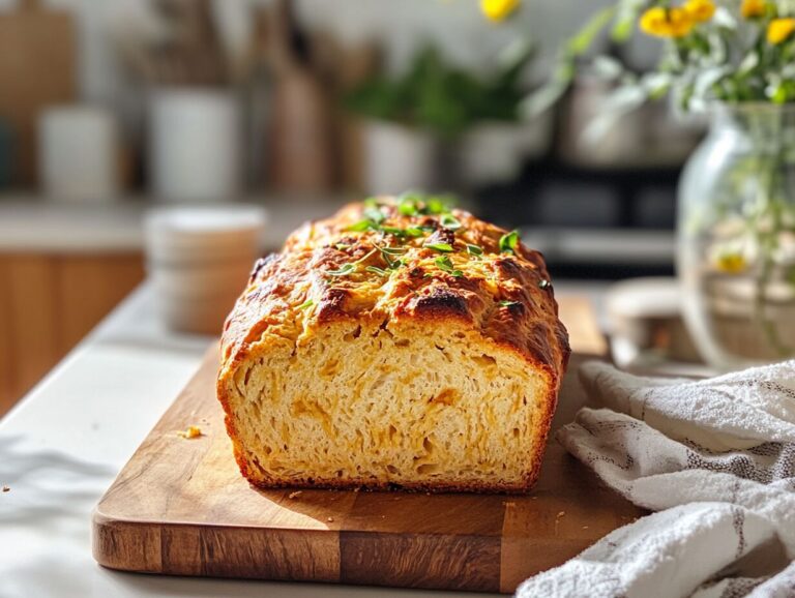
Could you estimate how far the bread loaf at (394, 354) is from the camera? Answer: 60.2 cm
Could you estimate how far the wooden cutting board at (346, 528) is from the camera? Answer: 57.8 cm
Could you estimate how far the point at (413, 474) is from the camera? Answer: 61.3 cm
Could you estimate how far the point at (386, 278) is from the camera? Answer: 63.2 cm
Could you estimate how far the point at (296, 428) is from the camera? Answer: 61.5 cm
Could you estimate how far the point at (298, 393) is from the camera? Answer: 61.1 cm
